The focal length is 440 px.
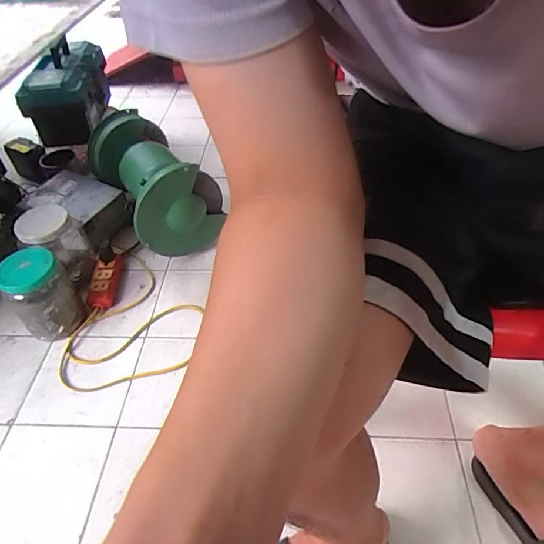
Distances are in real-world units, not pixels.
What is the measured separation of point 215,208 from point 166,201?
142 mm

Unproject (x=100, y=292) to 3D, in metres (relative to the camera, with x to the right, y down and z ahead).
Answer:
(-0.378, 0.046, 0.964)

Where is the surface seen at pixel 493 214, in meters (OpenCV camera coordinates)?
(0.197, -0.052, 0.390)

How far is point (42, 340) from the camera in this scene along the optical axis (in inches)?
35.86

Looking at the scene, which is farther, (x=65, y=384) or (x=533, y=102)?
(x=65, y=384)

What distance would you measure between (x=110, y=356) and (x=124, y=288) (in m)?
0.168

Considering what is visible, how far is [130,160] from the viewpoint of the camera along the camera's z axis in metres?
1.017

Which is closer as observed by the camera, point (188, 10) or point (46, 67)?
point (188, 10)

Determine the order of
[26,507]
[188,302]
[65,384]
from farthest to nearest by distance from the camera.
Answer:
1. [188,302]
2. [65,384]
3. [26,507]

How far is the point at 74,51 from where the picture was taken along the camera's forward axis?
3.764 feet

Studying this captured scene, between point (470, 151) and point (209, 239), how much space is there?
0.769 m

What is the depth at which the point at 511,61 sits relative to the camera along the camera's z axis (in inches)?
7.69

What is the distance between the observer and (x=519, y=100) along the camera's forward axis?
0.208 metres

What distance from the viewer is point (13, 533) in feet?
2.176

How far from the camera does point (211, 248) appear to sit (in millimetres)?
1091

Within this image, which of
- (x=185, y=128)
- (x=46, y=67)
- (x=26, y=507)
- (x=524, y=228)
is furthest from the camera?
(x=185, y=128)

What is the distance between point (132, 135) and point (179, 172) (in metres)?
0.266

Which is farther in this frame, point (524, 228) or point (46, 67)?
point (46, 67)

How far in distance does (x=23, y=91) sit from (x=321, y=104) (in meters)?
1.038

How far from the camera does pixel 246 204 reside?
0.275 meters

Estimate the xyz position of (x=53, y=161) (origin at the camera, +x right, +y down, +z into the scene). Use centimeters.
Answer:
(-59.1, -30.0, 118.0)

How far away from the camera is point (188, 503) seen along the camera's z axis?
0.487ft

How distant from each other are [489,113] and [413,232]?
0.200m
